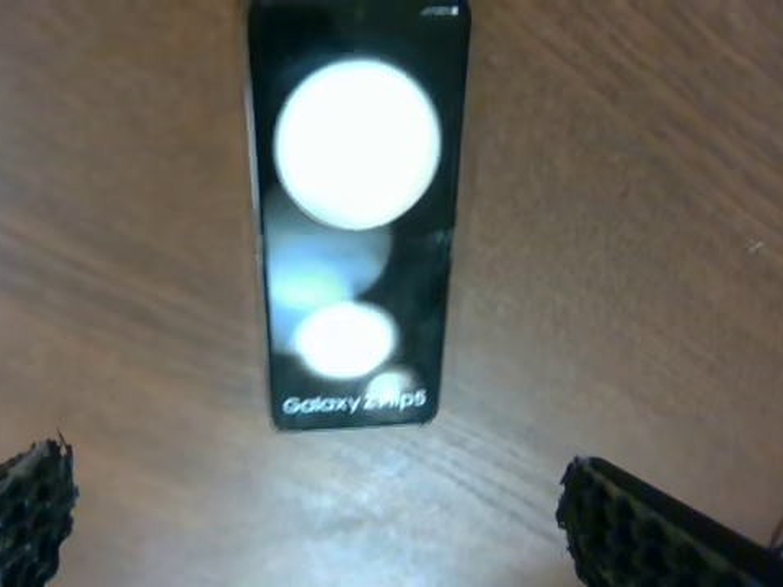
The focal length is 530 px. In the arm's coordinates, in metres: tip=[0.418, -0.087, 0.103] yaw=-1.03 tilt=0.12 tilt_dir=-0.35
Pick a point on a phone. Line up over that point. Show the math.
Phone: at (353, 229)
Spot straight below the gripper: (300, 276)
Error right in the picture ≈ 0.019 m
Error up in the picture ≈ 0.019 m
Picture right, in the arm's axes = (cos(yaw), sin(yaw)) = (cos(-1.03), sin(-1.03)) = (0.515, -0.857)
Picture up, in the arm's axes = (-sin(yaw), cos(yaw)) = (0.857, 0.515)
Move = error right × picture right + error up × picture up = 0.019 × (0.515, -0.857) + 0.019 × (0.857, 0.515) = (0.026, -0.006) m
Goal = tip + move = (0.418, -0.087) + (0.026, -0.006) = (0.444, -0.093) m
Length of the move = √(0.026² + (-0.006)²) = 0.027 m
Lined up before moving (within 0.02 m)? 0.027 ≥ 0.02, so no
